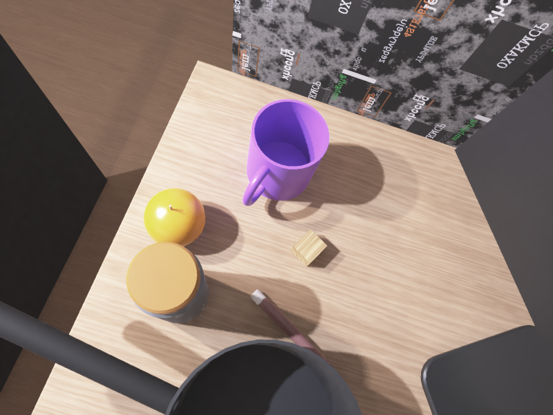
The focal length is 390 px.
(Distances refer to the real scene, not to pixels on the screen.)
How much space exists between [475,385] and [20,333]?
1.459 feet

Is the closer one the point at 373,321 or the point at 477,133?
the point at 477,133

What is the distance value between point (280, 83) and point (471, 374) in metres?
0.621

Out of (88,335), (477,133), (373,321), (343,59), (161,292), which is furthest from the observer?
(343,59)

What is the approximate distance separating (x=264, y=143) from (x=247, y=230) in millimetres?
115

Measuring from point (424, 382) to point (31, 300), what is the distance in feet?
3.238

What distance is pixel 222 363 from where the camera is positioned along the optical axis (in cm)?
40.8

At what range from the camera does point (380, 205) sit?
0.494 meters

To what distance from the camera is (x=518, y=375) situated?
437mm

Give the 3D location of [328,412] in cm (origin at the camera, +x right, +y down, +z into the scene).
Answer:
(5.4, 21.4, 40.6)

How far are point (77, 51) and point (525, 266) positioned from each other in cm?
148.4

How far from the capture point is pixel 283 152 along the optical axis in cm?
49.6

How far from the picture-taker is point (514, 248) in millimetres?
362

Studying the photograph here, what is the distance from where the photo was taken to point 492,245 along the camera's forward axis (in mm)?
496

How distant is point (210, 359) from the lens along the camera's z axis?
1.063 feet

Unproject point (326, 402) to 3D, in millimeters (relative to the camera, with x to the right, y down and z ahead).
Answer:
(53, 205, 408)

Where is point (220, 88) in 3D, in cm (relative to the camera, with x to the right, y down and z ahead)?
(-7.5, -15.8, 51.9)

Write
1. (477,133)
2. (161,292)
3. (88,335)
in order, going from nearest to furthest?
(161,292) → (477,133) → (88,335)

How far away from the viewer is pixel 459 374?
0.429 meters

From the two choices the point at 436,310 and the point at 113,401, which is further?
the point at 436,310

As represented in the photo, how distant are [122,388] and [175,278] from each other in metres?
0.096

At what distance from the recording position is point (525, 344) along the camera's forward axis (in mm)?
449
